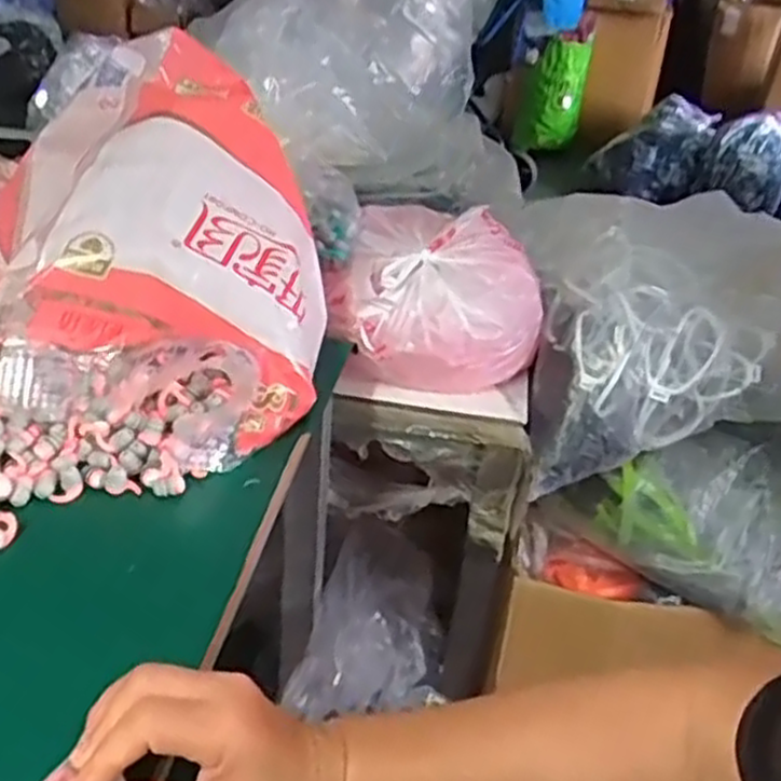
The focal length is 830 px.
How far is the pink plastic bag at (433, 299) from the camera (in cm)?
84.6
